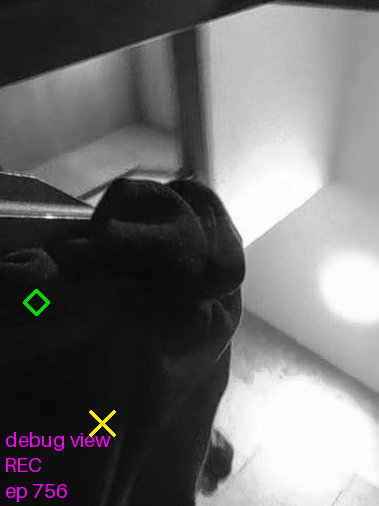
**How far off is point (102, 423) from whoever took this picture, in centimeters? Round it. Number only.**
8

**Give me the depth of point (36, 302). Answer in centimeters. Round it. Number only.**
7

